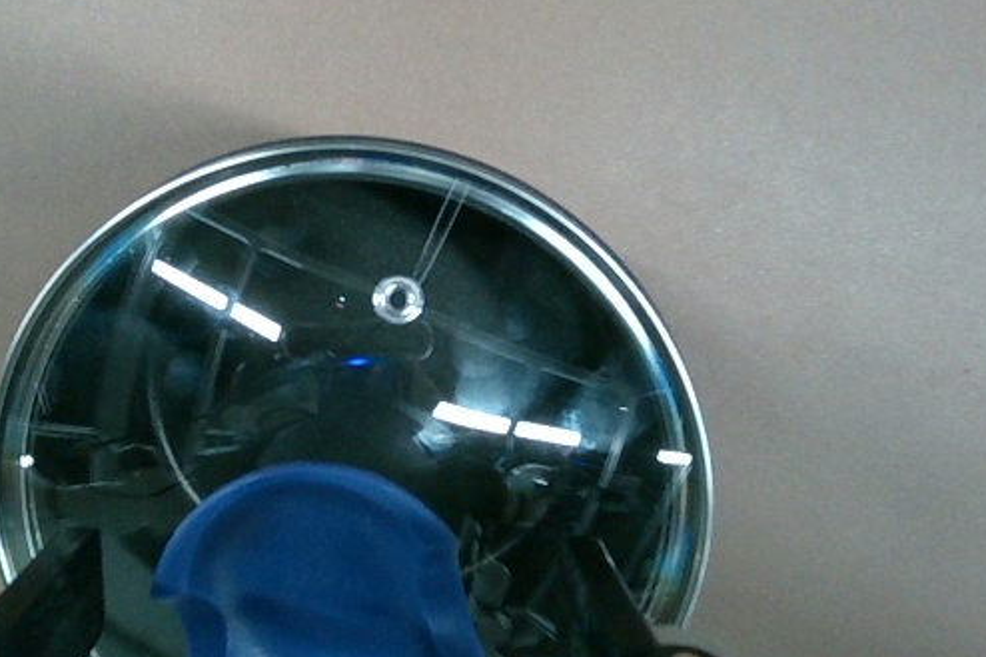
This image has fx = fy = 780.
[request] Compute the depth of the blue knob near [320, 610] in camera coordinates. Measure in centimeters. Roughly is fine. Leave out the unit.
[reply] 14
[request] How far is the lid near [334, 338] from my fingertips in centimeters? Roughly is fine. Leave out the unit.
[reply] 6
